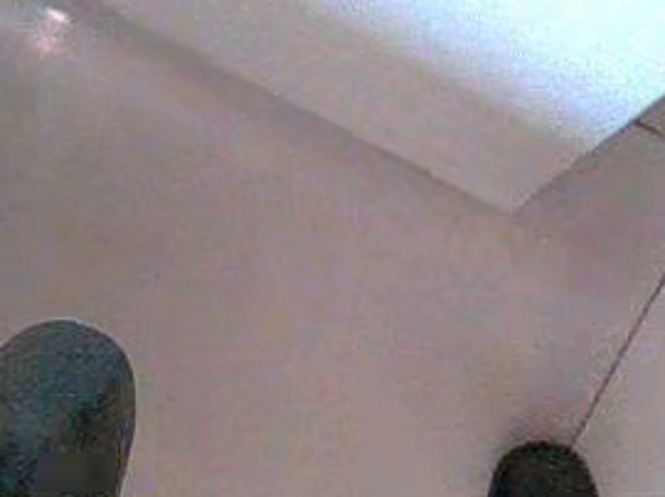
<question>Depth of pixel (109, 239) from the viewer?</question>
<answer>roughly 24.6 inches</answer>
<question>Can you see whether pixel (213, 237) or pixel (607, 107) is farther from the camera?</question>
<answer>pixel (213, 237)</answer>
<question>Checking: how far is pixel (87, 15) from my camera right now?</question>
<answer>roughly 24.5 inches</answer>
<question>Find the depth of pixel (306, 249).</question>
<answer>roughly 24.1 inches</answer>
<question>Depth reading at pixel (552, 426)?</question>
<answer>roughly 23.6 inches</answer>
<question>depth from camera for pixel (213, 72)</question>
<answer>roughly 24.3 inches</answer>
